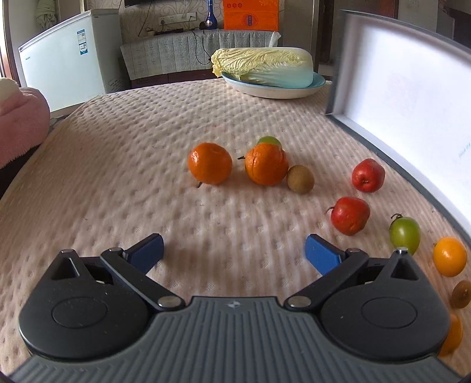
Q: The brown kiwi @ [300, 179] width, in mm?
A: 27 mm.
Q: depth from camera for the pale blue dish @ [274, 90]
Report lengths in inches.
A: 12.9 in.
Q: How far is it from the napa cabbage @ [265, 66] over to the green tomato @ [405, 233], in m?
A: 0.342 m.
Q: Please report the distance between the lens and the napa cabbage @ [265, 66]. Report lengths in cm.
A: 35.2 cm.
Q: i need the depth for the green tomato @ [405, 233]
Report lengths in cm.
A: 13.3 cm.
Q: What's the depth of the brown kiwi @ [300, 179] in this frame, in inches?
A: 7.3 in.
